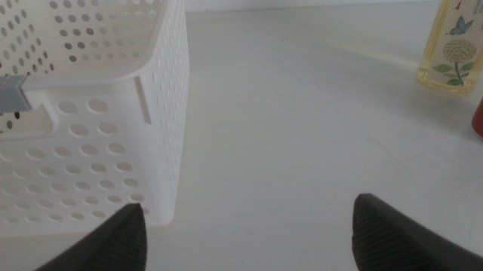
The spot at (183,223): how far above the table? 0.0cm
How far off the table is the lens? 21.4cm
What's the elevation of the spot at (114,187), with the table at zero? 4.8cm
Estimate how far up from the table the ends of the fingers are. 11.3cm
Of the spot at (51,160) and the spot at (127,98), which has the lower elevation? The spot at (51,160)
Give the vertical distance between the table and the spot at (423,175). 0.0cm
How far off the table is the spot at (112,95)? 12.0cm
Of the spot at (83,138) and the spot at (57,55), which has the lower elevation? The spot at (57,55)
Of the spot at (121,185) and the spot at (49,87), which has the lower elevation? The spot at (121,185)
